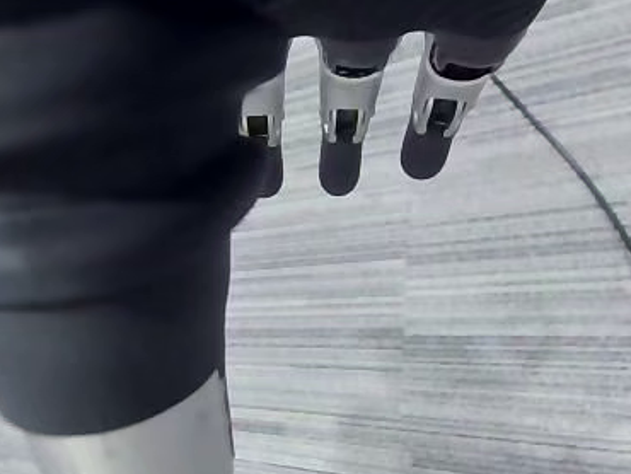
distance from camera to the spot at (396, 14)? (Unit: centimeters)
It's 7.3 centimeters away.
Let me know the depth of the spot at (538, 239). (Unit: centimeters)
Approximately 61.6 centimeters.
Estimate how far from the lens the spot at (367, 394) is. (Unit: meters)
It's roughly 0.647 meters from the lens.
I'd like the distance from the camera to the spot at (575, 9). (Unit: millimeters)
It's roughly 683 millimeters from the lens.
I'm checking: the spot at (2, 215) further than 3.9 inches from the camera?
no
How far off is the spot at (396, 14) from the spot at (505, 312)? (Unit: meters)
Just about 0.583 meters.
